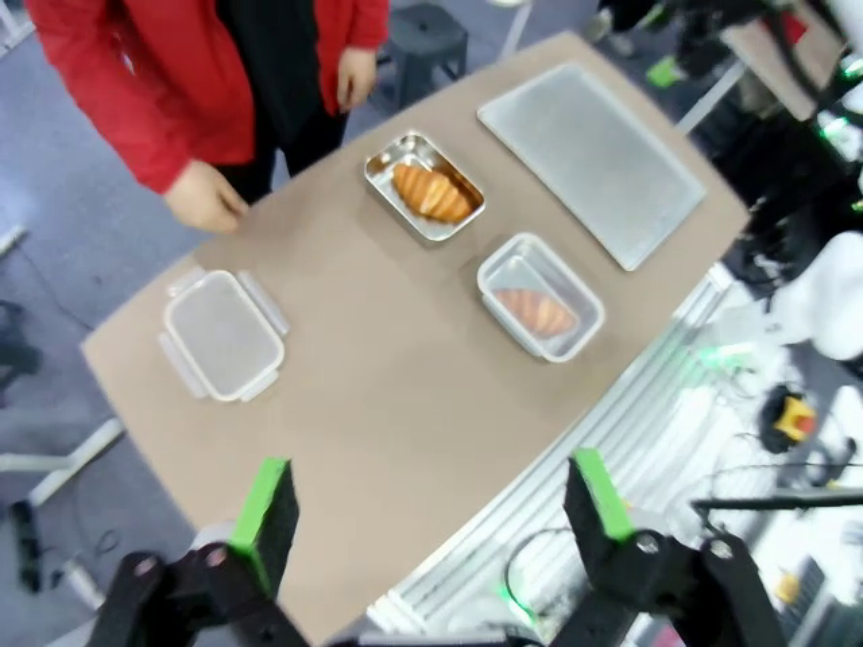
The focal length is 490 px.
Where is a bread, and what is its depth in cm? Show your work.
Pixel: (426, 192)
Endpoints: (394, 185), (470, 204)
Apparent size = √((470 − 394)² + (204 − 185)²) = 78 px
Real size ≈ 12.7 cm
Depth = focal length × real size / apparent size = 490 × 12.7 / 78 = 79.8 cm
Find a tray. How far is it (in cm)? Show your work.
Pixel: (411, 148)
Endpoints: (388, 144), (460, 228)
Apparent size = √((460 − 388)² + (228 − 144)²) = 111 px
Real size ≈ 18.4 cm
Depth = focal length × real size / apparent size = 490 × 18.4 / 111 = 81.2 cm
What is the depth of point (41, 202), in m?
1.55
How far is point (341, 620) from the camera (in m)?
0.61
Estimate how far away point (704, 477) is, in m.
0.89
